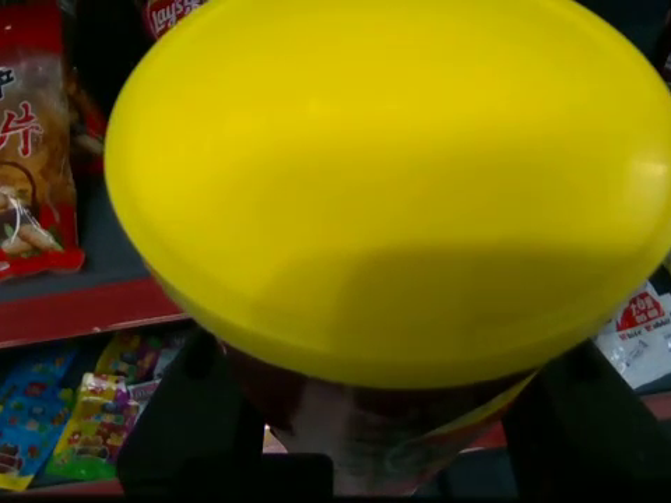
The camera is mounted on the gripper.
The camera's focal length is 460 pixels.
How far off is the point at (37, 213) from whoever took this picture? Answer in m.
It's roughly 0.371 meters from the lens.

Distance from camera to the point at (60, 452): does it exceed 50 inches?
no

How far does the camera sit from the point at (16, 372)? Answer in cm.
It's roughly 78.6 centimeters from the lens.

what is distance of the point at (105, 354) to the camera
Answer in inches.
30.9 inches or so.

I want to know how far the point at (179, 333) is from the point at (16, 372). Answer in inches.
About 11.3 inches apart.

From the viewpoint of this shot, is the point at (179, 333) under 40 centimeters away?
no

